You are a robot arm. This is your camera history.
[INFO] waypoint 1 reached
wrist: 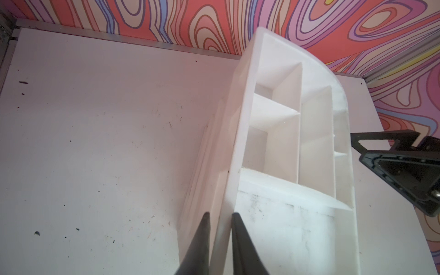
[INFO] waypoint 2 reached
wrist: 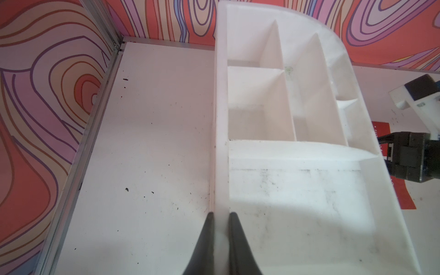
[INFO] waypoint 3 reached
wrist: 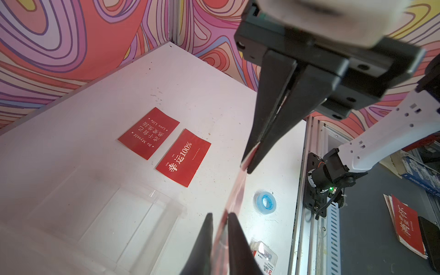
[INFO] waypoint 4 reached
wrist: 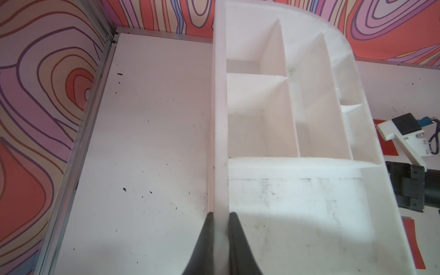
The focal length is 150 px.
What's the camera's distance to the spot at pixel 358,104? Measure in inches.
6.4 in
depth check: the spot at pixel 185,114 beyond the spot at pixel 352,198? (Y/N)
Y
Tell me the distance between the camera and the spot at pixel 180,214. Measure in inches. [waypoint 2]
12.6 in
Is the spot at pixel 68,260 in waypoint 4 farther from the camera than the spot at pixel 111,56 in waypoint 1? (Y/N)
N
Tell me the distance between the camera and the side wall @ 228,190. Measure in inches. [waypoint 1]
3.5 in
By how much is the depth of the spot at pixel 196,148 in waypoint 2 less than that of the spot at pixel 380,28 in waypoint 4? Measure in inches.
2.6 in
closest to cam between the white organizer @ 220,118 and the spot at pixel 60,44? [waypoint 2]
The white organizer @ 220,118
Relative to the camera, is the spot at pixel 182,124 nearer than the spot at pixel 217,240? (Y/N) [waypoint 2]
N
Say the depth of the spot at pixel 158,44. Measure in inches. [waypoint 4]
17.1 in
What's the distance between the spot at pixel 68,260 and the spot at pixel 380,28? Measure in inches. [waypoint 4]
35.6 in
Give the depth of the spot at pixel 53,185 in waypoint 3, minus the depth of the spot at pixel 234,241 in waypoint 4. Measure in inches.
9.8 in
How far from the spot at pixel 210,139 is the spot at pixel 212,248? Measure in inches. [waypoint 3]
16.1 in
